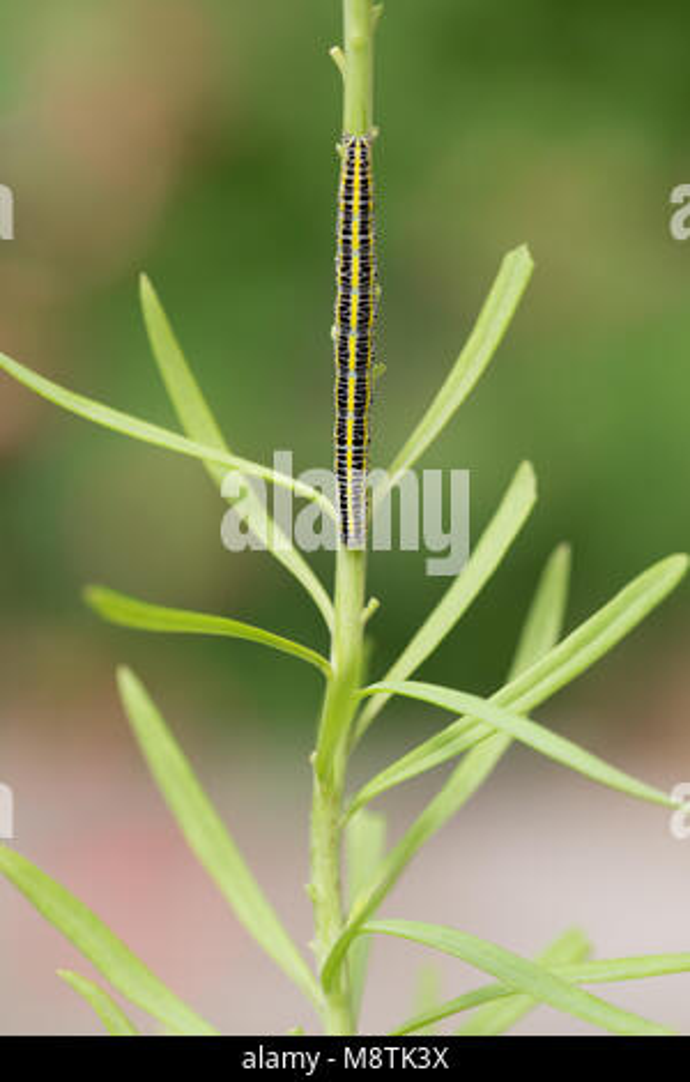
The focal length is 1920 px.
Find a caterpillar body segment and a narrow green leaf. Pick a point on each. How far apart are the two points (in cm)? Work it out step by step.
Caterpillar body segment: pixel (353, 332), depth ≈ 19.1 cm
Narrow green leaf: pixel (458, 776), depth ≈ 23.2 cm
Offset in the image plane ≈ 5.1 cm
Depth offset = 23.2 − 19.1 = 4.1 cm
Straight-line distance = √(offset in the image plane² + depth offset²) = √(5.1² + 4.1²) = 6.5 cm
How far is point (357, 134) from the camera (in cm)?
18.6
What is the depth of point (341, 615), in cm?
20.4
